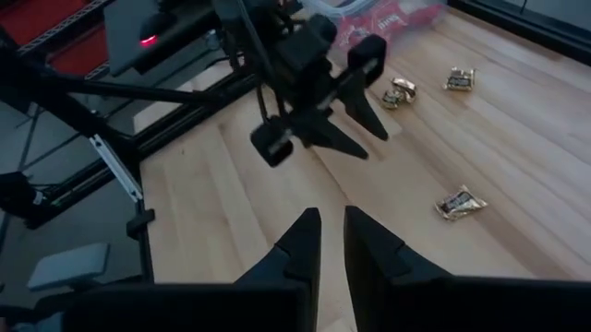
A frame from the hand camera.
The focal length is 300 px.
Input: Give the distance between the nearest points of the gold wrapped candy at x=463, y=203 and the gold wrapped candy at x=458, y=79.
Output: 16.4 centimeters
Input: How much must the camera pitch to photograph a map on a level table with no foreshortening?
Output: 39 deg
